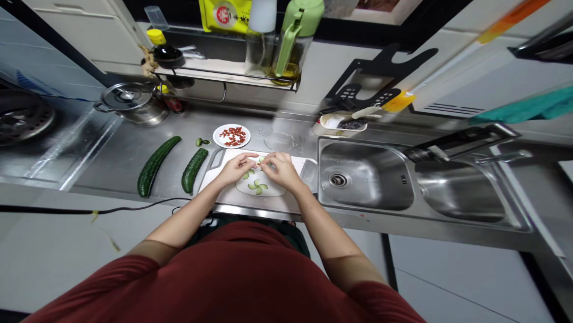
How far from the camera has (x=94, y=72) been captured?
1.285 feet

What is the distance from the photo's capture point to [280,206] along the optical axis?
1.739 feet

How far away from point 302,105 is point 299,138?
6.76 inches

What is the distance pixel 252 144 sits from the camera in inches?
24.00

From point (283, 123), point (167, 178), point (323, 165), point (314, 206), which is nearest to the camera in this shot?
point (314, 206)

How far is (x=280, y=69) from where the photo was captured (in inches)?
12.91

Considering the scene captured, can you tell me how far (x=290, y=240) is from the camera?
1.592 feet

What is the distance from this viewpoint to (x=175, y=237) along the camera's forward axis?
11.20 inches

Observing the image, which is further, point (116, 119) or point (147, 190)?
point (116, 119)

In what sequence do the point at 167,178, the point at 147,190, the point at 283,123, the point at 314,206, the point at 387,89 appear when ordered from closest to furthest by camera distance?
the point at 314,206
the point at 147,190
the point at 167,178
the point at 387,89
the point at 283,123

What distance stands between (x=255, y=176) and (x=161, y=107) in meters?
0.515

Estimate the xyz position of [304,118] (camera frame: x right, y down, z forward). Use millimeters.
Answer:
(70, -236, 667)

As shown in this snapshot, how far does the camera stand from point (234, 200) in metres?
0.494

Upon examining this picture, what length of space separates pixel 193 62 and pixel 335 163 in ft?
2.634

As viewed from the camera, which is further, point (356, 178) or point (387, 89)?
point (356, 178)

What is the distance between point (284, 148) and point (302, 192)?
29.7 centimetres

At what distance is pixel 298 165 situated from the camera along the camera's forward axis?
0.601 metres

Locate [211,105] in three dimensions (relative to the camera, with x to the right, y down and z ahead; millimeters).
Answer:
(-324, -323, 616)

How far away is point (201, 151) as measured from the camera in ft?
1.671

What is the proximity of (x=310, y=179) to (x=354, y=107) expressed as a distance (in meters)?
0.337

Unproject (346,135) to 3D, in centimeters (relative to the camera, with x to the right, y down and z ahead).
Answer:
(23.4, -14.2, 70.0)

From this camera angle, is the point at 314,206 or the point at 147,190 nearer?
the point at 314,206

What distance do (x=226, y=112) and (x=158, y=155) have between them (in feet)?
1.186
